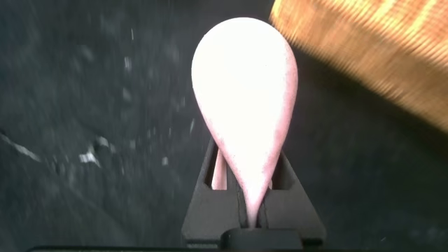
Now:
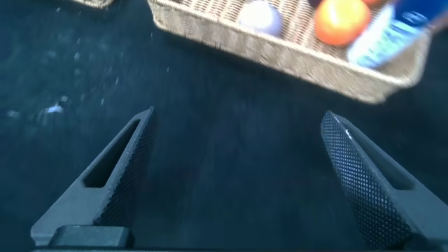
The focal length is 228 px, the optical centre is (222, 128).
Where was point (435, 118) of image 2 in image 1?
out of view
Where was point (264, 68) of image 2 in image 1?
out of view
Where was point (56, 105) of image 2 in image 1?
[90, 151]
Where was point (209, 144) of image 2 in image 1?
out of view
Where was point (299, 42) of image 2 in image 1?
out of view
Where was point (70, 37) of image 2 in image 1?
[119, 26]
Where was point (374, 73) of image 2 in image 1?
out of view
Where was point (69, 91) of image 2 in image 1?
[112, 129]
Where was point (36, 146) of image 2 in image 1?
[57, 217]
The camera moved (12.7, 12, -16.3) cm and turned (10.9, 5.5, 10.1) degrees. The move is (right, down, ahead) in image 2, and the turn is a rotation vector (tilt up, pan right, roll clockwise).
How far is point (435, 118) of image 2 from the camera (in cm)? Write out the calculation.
In image 1: out of view, so can't triangulate
Estimated depth ≈ 33.2 cm
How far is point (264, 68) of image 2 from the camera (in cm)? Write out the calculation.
In image 1: out of view, so can't triangulate
Estimated depth ≈ 36.2 cm
